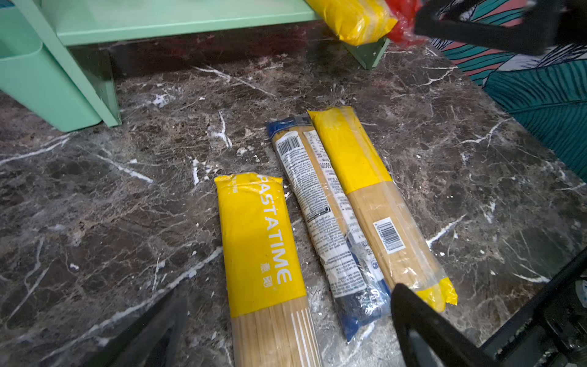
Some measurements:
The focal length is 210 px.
### In order to align with the blue-ended pack at [359, 289], should the arm translate left or right?
right

### Tell the distance of the fingers tips to the yellow PASTATIME pack at [261, 263]. Give it in m.
~0.132 metres

### how far in front of the tool tip is the blue-ended pack at [359, 289], along the approach
Give it in m.
~0.082 metres

